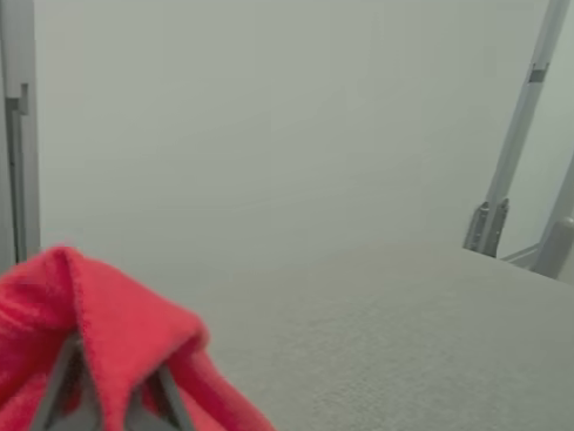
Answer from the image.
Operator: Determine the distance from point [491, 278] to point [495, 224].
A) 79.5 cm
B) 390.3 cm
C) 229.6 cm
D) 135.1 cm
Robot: A)
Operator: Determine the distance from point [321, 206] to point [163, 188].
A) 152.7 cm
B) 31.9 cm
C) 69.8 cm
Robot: B)
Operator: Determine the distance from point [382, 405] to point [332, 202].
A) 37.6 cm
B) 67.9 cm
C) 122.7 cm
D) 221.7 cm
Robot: B)
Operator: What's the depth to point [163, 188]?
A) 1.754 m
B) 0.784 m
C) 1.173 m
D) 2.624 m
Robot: B)
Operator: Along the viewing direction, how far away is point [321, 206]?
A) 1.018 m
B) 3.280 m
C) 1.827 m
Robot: A)
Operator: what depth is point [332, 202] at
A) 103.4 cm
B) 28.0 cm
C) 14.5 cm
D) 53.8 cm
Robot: A)
